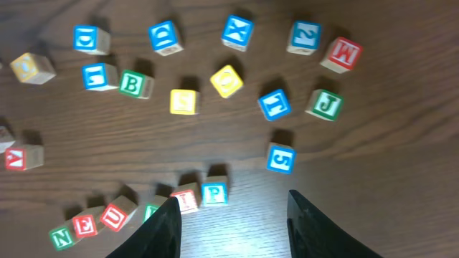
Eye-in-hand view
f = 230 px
Q1. If the arm picks up objects in order from the right of the image to the left, which does it grab first, the block at (x=32, y=68) or the blue-framed cube at (x=275, y=104)?
A1. the blue-framed cube

Q2. To place a caption next to the blue-framed cube at (x=275, y=104) outside the gap between the blue-framed cube at (x=275, y=104) and the gripper, should it sit to the left or right of the blue-framed cube at (x=275, y=104)?
A2. right

Q3. Which side of the frame should the arm head for if it wants to touch the block at (x=32, y=68): right or left?
A3. left

